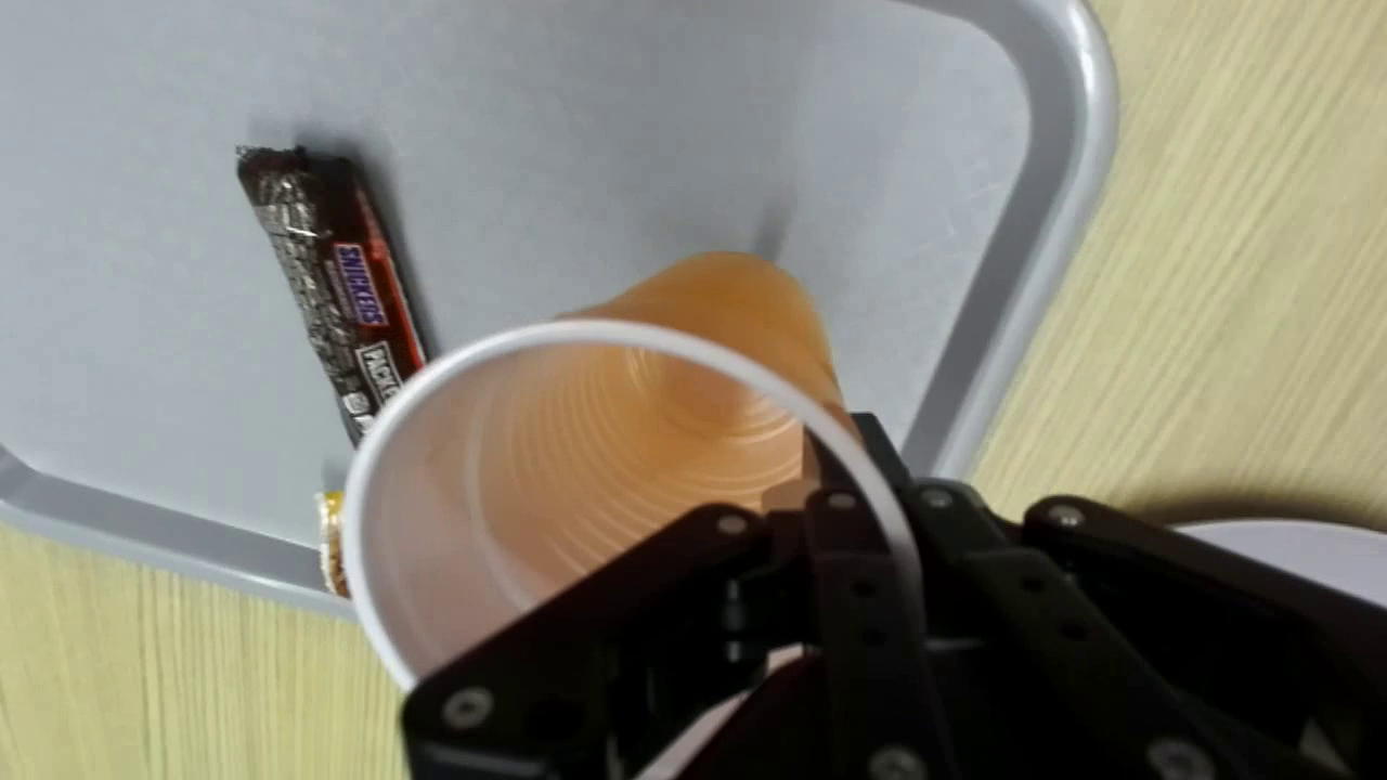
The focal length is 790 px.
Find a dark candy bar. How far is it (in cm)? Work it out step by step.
Pixel: (306, 191)
Opposite edges: (294, 296), (391, 255)
Size in pixels = sqrt((391 - 294)^2 + (296 - 255)^2) = 105 px
Real size ≈ 3.4 cm
Depth = focal length * real size / size in pixels = 790 * 3.4 / 105 = 25.6 cm
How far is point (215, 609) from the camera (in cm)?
37.4
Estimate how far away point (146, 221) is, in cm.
29.1
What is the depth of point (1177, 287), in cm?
26.3
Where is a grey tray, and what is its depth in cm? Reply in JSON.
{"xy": [590, 139], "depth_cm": 26.2}
